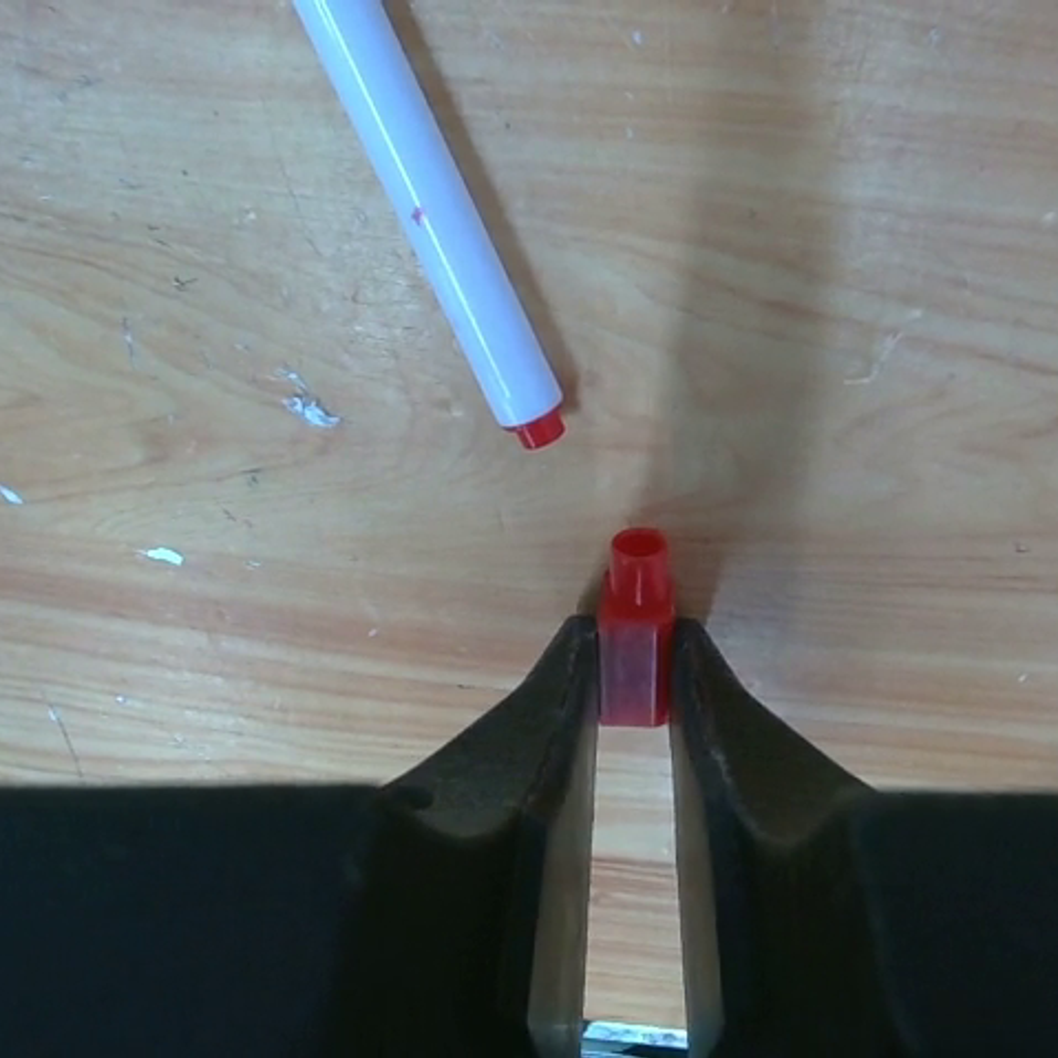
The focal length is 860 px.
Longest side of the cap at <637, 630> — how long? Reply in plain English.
Maybe 3.4 centimetres.
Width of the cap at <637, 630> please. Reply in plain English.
1.2 centimetres, roughly.
